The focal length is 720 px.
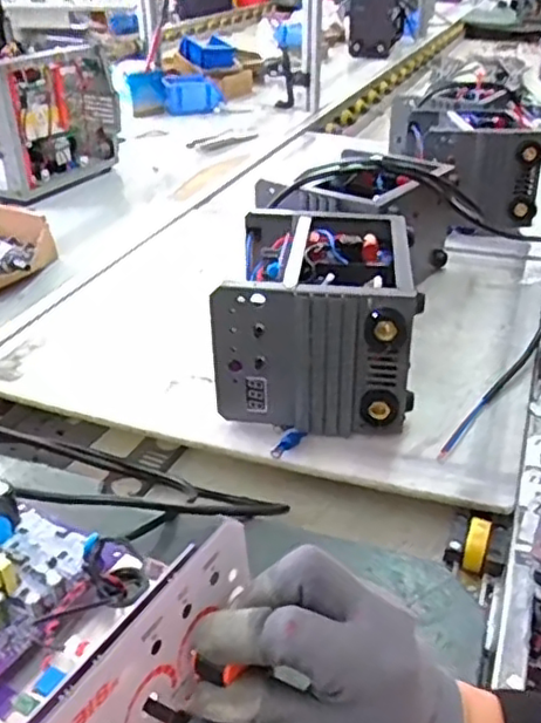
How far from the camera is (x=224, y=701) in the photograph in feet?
0.95

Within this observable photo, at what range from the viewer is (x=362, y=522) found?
2.359ft

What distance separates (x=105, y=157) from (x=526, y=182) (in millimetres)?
794

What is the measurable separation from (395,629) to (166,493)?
1.671 ft

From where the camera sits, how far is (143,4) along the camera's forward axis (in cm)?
192.1

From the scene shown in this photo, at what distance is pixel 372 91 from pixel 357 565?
1959 millimetres

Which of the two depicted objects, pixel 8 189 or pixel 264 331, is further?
pixel 8 189

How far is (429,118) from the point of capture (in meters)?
1.30

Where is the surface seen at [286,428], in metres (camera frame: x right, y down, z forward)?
(0.016, 0.068, 0.730)

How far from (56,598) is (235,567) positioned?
0.294 ft

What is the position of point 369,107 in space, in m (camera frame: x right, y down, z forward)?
(0.289, -0.733, 2.151)

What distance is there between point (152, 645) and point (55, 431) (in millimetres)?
592

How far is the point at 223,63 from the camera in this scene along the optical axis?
2003 millimetres

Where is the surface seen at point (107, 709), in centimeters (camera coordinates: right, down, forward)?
(-6.0, 12.7, 25.7)

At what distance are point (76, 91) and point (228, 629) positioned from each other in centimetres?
126.6

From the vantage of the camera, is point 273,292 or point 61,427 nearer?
point 273,292

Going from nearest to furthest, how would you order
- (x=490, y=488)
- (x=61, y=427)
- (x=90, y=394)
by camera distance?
(x=490, y=488)
(x=61, y=427)
(x=90, y=394)

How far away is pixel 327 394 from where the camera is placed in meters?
0.70

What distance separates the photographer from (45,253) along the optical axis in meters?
1.03

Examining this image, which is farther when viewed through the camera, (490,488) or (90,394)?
(90,394)

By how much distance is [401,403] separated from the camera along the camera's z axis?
70.3cm

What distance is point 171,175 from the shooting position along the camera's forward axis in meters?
1.50

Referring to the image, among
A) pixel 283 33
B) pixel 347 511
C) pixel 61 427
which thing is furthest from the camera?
pixel 283 33
